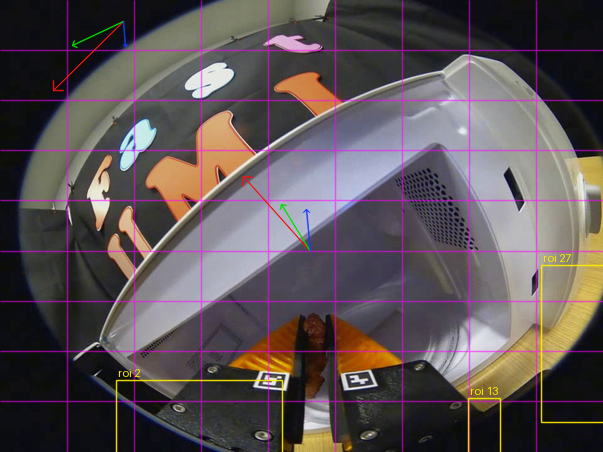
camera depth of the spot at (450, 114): 0.055 m
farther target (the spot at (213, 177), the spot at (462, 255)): the spot at (213, 177)
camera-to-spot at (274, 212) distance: 0.061 m
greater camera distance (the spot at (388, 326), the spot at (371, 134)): the spot at (388, 326)
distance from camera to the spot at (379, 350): 0.078 m
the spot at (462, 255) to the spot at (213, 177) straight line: 0.571 m
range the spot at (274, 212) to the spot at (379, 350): 0.092 m
